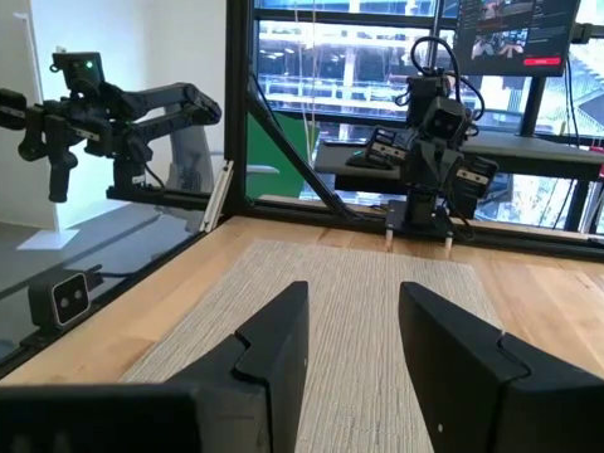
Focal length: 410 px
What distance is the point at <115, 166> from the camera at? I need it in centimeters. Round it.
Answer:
Roughly 86 centimeters
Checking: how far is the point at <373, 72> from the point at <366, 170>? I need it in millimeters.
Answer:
Roughly 2643 millimeters
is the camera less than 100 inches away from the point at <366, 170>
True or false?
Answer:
True
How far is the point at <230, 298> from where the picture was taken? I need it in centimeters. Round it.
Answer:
Roughly 50 centimeters
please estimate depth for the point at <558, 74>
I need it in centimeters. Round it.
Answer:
Roughly 99 centimeters
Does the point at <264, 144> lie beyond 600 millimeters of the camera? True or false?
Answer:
True
